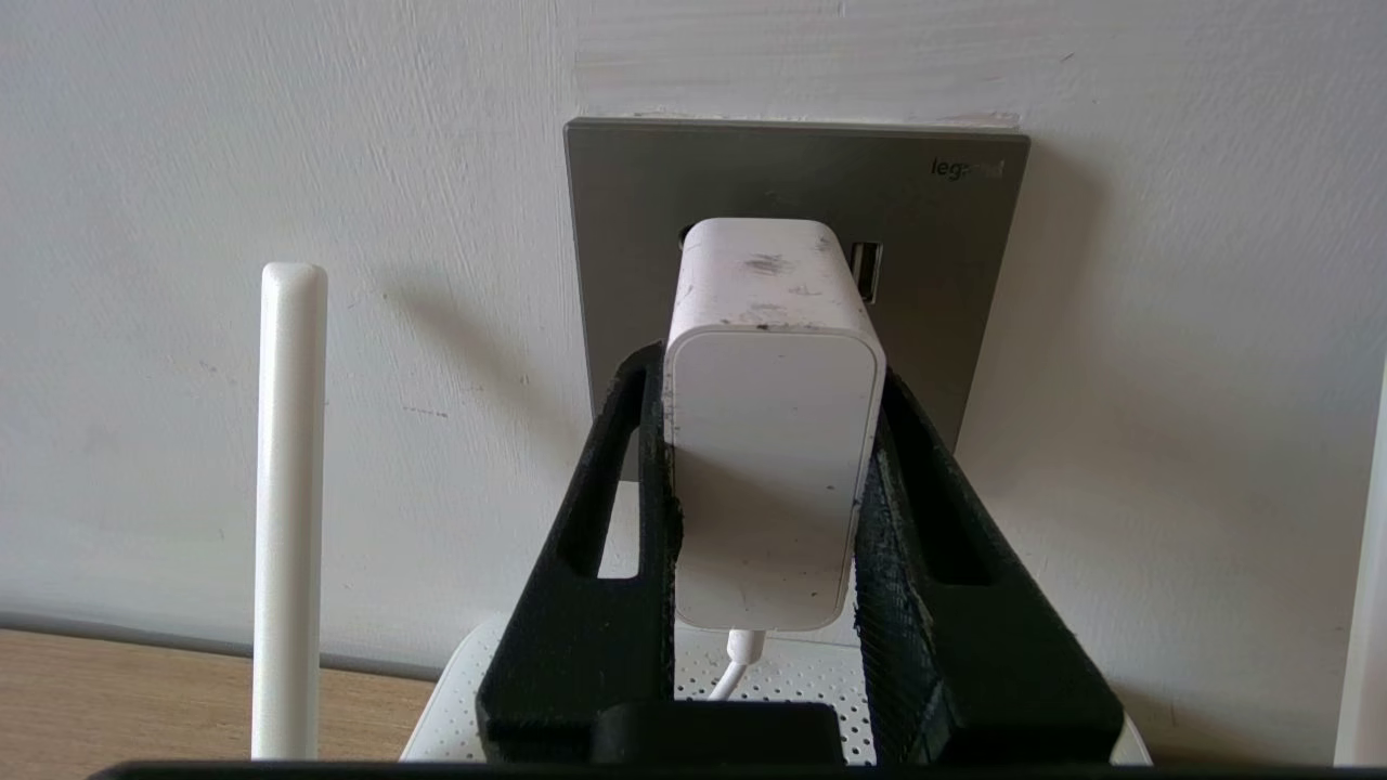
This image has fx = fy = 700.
Question: If the picture loses rows of pixels from its top, does the adapter outlast the wall socket?
Answer: Yes

Question: In an upside-down mirrored copy of this picture, flipped only top to bottom, which half holds the wall socket: right or left?
Answer: Right

